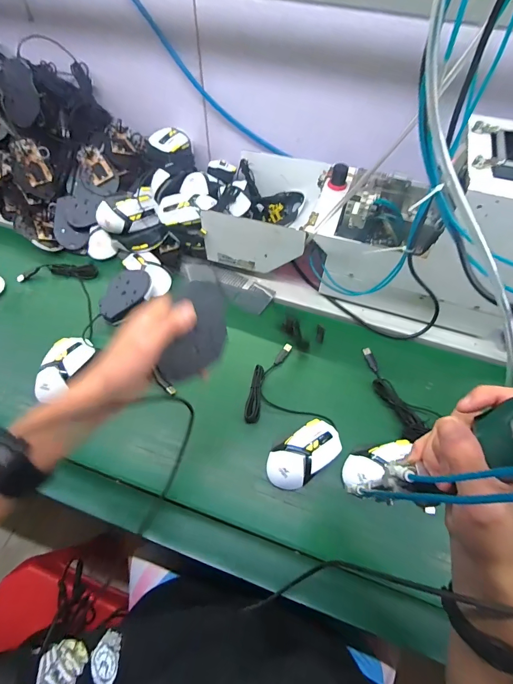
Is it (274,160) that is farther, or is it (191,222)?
(274,160)

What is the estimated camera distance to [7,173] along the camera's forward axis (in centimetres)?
76.8

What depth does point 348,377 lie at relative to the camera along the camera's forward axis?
60.8cm

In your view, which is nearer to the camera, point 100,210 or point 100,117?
point 100,210

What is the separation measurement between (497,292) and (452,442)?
15.6 cm

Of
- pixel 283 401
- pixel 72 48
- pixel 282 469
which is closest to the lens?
pixel 282 469

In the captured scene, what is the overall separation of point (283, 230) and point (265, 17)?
38.5cm

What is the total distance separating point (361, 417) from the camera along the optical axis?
0.559m

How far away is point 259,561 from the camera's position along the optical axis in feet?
1.564

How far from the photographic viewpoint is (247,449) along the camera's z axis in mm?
554

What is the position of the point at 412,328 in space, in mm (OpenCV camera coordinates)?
(298, -27, 652)

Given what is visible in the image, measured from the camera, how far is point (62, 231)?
0.747 meters

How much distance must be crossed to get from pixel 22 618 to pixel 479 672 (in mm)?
799

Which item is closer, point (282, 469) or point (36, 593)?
point (282, 469)

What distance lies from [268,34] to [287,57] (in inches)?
1.97

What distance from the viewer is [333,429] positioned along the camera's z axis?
54.0 cm

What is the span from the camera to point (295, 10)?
1.949 feet

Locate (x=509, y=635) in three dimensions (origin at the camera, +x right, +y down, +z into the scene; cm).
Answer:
(19.9, 23.1, 26.8)

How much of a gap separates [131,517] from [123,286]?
404 millimetres

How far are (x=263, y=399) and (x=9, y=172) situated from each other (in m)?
0.766

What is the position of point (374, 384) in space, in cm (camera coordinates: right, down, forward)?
(20.4, 7.5, 59.1)

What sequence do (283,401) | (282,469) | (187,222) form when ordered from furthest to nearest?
(187,222), (283,401), (282,469)

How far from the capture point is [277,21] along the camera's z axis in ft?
1.999
